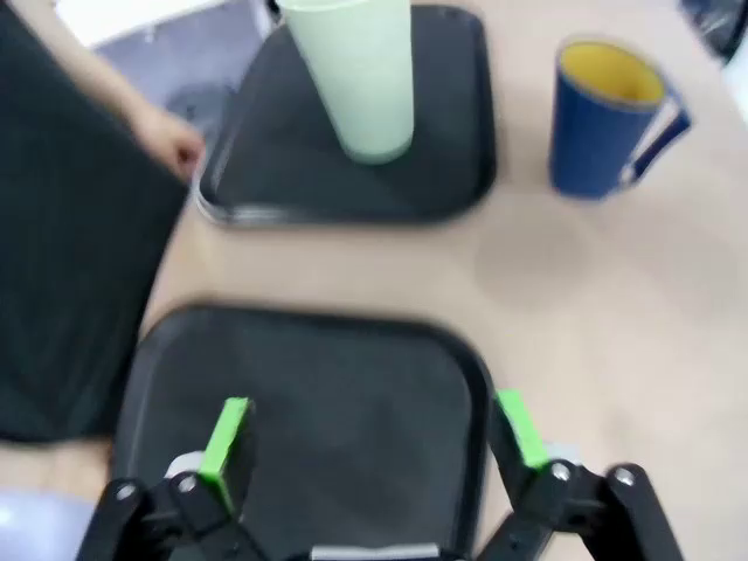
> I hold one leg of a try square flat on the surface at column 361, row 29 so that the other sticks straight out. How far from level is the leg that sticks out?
0 degrees
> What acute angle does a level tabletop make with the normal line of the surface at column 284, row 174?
90 degrees
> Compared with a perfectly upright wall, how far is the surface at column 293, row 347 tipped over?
89 degrees
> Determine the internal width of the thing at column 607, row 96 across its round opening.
0.071m
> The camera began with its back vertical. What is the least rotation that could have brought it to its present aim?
63 degrees
